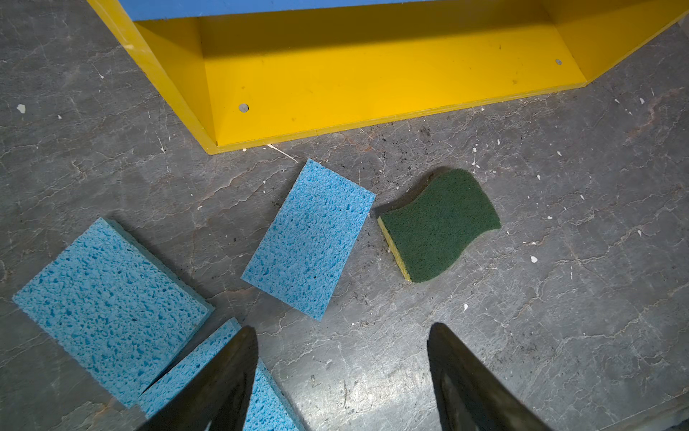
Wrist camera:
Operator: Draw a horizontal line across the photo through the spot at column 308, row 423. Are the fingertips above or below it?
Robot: above
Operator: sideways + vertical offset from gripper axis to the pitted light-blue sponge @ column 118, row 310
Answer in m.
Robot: left 0.174 m, down 0.063 m
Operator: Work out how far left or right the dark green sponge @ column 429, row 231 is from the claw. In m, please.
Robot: right 0.081 m
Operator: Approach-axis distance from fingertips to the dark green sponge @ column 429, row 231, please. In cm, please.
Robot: 13.1 cm
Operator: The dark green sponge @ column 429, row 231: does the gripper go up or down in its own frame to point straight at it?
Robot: down
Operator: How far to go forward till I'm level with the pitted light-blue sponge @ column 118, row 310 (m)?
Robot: 0.070 m
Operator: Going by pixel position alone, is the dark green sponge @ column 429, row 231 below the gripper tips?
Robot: no
